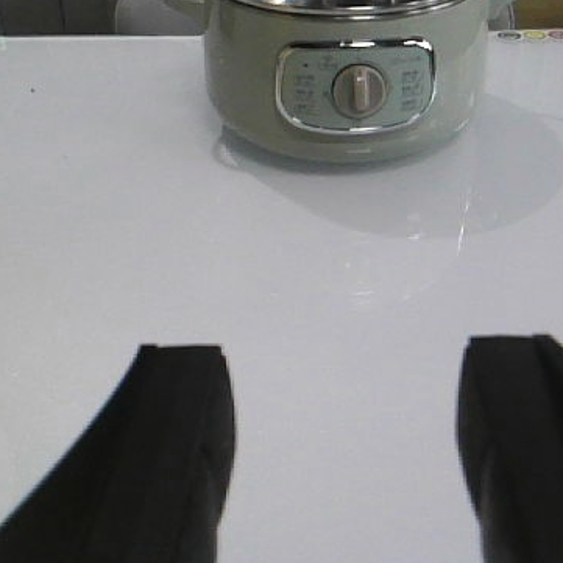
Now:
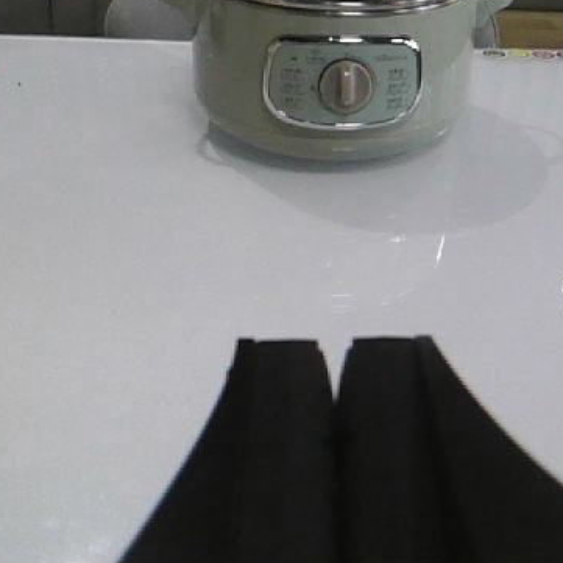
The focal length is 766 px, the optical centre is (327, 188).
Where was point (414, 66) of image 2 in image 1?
[427, 67]
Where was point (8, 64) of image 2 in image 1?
[20, 68]
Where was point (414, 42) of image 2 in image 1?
[426, 43]
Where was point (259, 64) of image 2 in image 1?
[271, 70]
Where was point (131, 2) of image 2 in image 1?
[140, 0]
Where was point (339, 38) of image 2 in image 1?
[350, 42]
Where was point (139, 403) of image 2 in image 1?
hidden
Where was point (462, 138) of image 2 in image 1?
[479, 130]
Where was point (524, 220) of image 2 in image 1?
[544, 218]
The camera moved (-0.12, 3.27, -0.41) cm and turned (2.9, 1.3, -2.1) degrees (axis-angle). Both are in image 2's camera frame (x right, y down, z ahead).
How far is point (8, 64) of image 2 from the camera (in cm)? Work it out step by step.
In image 1: (20, 68)
Lens distortion: small
Without the rotation = (20, 68) rotated by (-2.9, -1.3, 2.1) degrees = (6, 95)
Shift in y = 95 - 64 = 31 px
Pixels from centre = 95 - 188 = -93 px
Depth = (focal length · move down - pixels from centre · move ahead) / shift = (766 · 3.27 - (-93) · (-0.41)) / 31 = (2504.82 - 38.13) / 31 = 2466.69 / 31 = 79.6 cm
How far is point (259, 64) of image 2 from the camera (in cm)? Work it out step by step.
In image 1: (271, 70)
Lens distortion: small
Without the rotation = (271, 70) rotated by (-2.9, -1.3, 2.1) degrees = (258, 107)
Shift in y = 107 - 64 = 43 px
Pixels from centre = 107 - 188 = -81 px
Depth = (focal length · move down - pixels from centre · move ahead) / shift = (766 · 3.27 - (-81) · (-0.41)) / 43 = (2504.82 - 33.21) / 43 = 2471.61 / 43 = 57.5 cm
